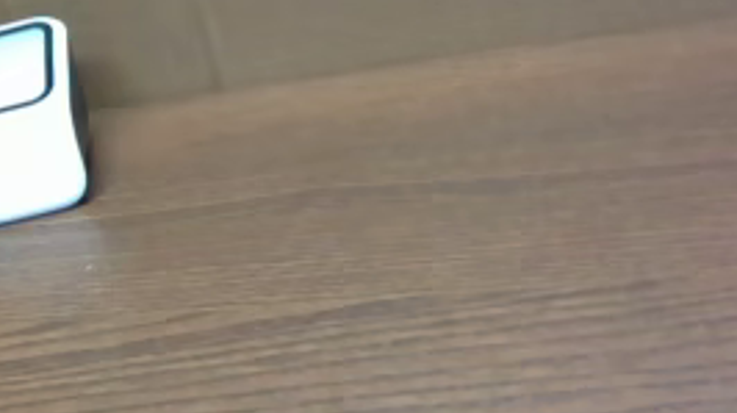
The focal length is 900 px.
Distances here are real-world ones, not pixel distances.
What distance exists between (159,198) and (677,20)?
13.38 inches

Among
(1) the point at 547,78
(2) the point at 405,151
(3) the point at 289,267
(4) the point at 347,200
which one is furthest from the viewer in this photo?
(1) the point at 547,78

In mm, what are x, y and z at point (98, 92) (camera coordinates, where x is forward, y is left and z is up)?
(653, 202, 85)

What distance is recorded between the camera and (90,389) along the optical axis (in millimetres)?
389

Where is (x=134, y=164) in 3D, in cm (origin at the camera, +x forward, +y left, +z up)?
(56.8, 15.1, 2.6)

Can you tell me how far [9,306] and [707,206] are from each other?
33.9 centimetres

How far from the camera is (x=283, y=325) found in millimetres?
411

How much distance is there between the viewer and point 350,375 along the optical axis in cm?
37.9

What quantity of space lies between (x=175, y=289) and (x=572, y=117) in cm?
24.2

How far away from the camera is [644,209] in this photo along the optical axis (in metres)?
0.451

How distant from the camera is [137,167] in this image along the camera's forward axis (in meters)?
0.563

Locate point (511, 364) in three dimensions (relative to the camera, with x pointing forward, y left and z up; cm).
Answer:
(37.5, -5.2, -6.0)

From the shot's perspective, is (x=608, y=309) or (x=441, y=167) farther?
(x=441, y=167)

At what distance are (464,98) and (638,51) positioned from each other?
108 millimetres

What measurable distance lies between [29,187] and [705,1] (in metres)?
0.427

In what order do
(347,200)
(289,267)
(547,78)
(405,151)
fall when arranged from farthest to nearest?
(547,78) → (405,151) → (347,200) → (289,267)

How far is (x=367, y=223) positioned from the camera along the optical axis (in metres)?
0.473

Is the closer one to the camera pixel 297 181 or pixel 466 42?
pixel 297 181

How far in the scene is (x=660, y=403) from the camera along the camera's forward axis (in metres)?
0.350

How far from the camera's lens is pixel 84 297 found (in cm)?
44.9

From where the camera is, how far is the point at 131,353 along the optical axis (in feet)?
1.332

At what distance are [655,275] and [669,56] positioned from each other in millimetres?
215

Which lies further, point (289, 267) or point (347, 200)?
point (347, 200)
